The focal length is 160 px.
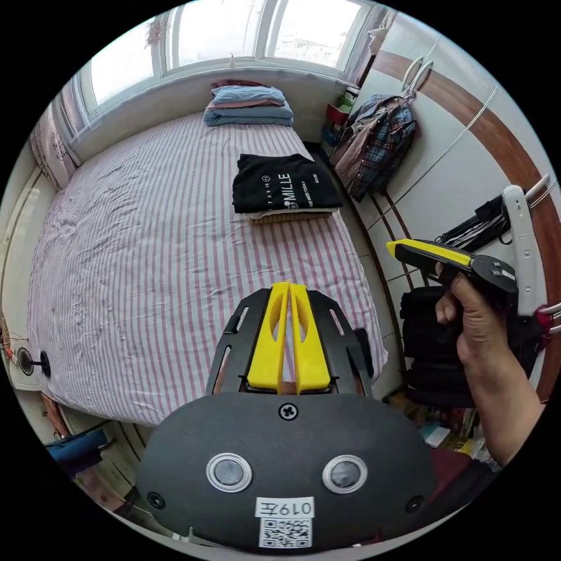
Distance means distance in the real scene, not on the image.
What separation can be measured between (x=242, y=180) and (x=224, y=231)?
0.267 metres

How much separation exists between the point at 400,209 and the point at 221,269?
5.044ft

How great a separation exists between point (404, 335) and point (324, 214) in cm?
117.5

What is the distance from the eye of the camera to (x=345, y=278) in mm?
760

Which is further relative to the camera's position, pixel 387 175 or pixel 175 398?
pixel 387 175

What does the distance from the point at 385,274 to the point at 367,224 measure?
0.580 m

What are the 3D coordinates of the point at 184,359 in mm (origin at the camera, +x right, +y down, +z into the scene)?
(-426, 323, 588)

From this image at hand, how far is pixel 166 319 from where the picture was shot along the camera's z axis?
0.616 metres

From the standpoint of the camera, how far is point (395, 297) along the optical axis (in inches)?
57.91

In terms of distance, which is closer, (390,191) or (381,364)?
(381,364)

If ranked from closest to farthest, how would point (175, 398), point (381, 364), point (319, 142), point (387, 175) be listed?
1. point (175, 398)
2. point (381, 364)
3. point (387, 175)
4. point (319, 142)

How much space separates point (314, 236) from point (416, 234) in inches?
40.34

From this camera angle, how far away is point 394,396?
1305 mm

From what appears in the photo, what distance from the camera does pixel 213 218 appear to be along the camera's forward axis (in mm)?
759

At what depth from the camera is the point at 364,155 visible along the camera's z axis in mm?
1045

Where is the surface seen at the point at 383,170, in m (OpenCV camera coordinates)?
(0.865, -0.984, 1.076)

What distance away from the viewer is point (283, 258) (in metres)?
0.753

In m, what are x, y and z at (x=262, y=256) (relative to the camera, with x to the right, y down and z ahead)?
(-0.101, -0.125, 0.744)

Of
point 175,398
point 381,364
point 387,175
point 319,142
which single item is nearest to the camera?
point 175,398

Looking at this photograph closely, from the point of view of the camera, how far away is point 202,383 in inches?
22.31

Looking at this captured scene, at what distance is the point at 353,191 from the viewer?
4.544ft

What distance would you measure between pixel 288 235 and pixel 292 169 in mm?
362

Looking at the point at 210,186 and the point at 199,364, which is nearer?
the point at 199,364
